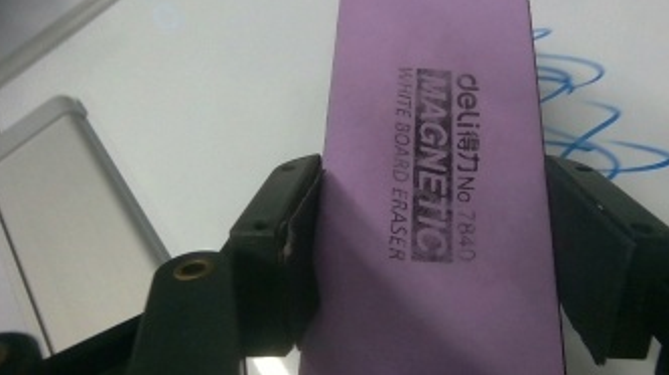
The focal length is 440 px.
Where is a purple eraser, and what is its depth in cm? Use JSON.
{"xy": [432, 335], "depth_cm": 8.0}
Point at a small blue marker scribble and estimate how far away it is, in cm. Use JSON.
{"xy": [569, 73], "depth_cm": 15.5}
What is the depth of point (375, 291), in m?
0.08
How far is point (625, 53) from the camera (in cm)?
15.3
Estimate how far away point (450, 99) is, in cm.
9.6
